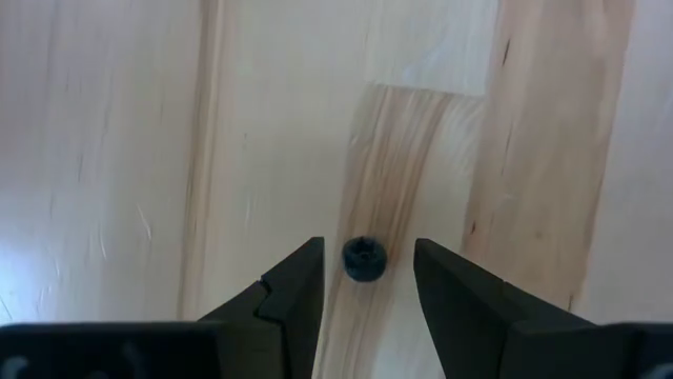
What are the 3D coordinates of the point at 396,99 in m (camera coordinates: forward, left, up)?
(0.121, -0.021, 0.033)

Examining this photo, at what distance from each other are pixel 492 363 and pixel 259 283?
4.8 cm

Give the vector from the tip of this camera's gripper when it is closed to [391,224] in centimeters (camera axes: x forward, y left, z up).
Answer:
(1.3, -0.9, 0.8)

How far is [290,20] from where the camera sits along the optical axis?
12.2 cm

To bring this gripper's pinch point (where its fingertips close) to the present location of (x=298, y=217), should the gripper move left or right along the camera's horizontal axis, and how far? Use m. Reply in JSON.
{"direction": "left", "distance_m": 0.025}

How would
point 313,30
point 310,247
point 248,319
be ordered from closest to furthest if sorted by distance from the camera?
point 248,319
point 310,247
point 313,30

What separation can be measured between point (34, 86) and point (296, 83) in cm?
9.8

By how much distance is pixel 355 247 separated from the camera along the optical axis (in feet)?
0.392

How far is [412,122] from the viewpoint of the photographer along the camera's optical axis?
0.398ft

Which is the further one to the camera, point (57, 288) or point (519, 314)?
point (57, 288)

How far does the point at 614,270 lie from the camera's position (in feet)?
0.392

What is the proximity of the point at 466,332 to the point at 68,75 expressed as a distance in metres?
0.157

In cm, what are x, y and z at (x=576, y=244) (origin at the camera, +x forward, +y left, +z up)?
(12.0, -8.4, -1.8)

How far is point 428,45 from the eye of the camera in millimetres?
120

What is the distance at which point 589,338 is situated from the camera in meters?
0.041

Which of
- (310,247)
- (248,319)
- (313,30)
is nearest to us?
(248,319)

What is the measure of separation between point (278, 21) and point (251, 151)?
0.048 meters

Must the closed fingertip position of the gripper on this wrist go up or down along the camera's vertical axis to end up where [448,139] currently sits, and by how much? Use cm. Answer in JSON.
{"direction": "up", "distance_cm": 3.8}

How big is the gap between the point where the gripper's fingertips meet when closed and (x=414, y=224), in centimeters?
2.2

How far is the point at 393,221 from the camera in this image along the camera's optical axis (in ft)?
0.401

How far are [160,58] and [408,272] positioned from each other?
11.9cm

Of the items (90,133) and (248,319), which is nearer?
(248,319)

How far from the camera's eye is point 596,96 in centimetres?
11.9

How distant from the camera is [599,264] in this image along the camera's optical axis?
12.0 centimetres

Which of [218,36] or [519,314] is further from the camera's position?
[218,36]

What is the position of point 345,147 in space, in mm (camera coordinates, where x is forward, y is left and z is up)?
(122, -2, 16)

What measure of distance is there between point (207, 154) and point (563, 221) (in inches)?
5.11
